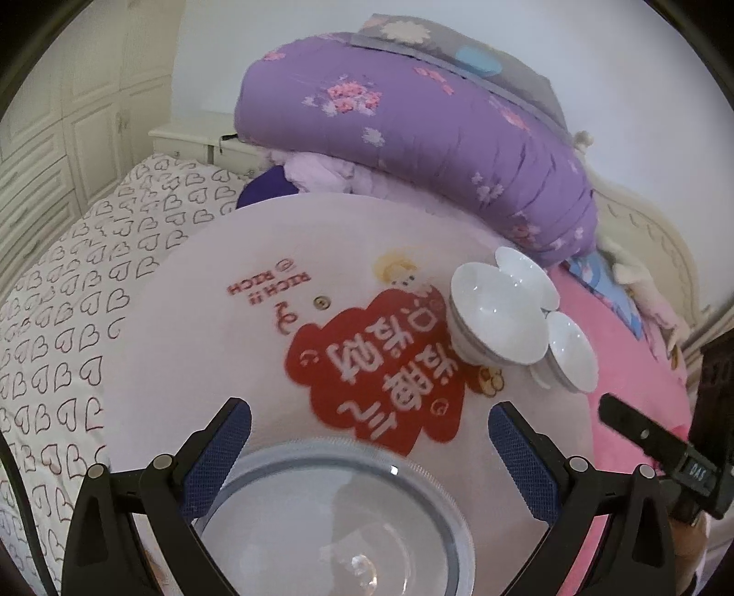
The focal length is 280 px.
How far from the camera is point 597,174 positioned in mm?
1010

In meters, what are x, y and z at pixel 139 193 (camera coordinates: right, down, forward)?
(-1.071, -0.564, 0.969)

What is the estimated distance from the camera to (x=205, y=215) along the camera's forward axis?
1001mm

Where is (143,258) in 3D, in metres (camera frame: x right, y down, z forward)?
(-0.811, -0.202, 0.818)

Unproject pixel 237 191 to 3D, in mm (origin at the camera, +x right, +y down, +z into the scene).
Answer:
(-566, -530, 1105)

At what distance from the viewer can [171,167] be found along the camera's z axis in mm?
1067

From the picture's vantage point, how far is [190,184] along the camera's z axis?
104.6cm

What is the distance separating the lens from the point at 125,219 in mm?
876

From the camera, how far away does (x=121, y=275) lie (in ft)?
2.46

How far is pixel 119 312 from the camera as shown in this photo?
0.69 m

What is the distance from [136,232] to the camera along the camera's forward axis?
33.94 inches

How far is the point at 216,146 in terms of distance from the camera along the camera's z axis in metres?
1.08
